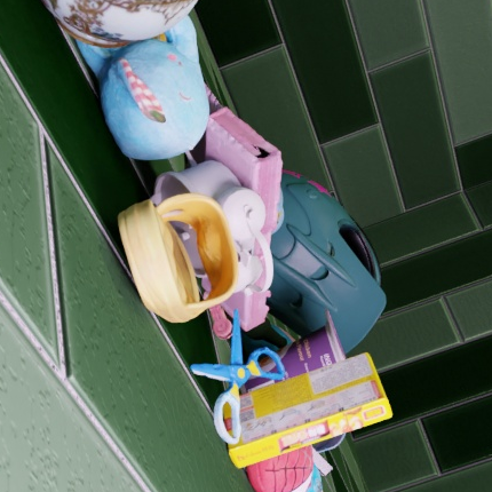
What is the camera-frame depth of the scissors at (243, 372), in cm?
96.6
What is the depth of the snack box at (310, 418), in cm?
98.3
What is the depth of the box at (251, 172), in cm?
107.6
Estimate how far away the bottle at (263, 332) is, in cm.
126.3
